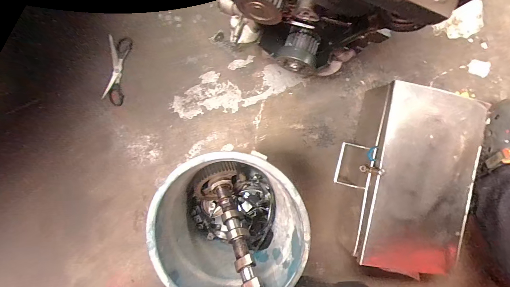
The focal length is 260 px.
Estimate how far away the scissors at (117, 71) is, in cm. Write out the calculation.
Opposite edges: (123, 37), (115, 106)
Physical size across the view ≈ 17.3 cm
Size in the image = √((123 − 115)² + (106 − 37)²) = 69 px
Depth = focal length × physical size / size in the image = 260 × 17.3 / 69 = 65.2 cm
